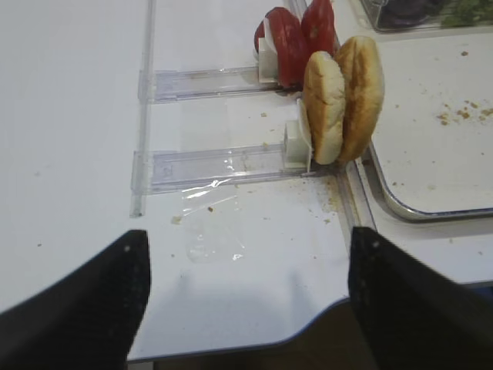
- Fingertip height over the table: 0.157 meters
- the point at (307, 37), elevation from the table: 0.040 meters
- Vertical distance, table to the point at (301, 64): 0.039 meters
